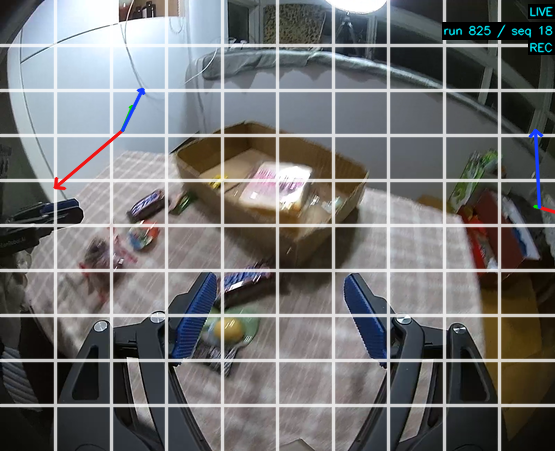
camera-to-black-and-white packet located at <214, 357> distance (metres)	0.16
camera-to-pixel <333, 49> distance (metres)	0.87
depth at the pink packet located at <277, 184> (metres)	0.27
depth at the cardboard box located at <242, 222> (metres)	0.24
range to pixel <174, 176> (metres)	0.36
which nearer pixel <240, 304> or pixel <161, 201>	pixel <240, 304>
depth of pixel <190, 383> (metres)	0.14
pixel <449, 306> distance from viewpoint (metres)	0.19
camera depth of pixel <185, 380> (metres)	0.14
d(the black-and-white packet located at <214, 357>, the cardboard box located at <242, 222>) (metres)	0.15
